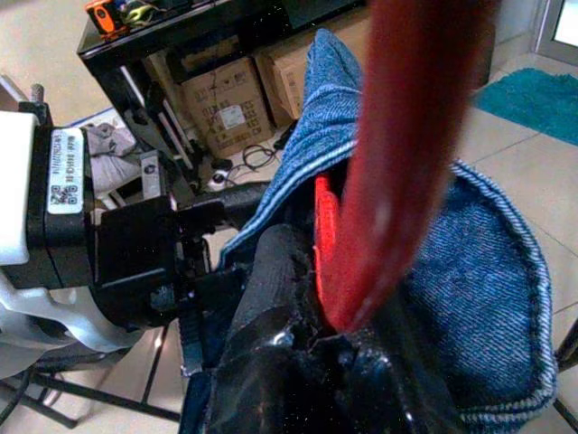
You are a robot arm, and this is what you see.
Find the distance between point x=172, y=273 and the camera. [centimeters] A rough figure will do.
15 centimeters
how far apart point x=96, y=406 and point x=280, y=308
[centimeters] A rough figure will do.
116 centimeters
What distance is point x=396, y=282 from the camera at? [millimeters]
70 millimeters
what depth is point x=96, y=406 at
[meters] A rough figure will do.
0.97 meters
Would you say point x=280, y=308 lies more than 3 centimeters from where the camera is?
yes
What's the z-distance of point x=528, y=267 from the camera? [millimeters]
77 millimeters
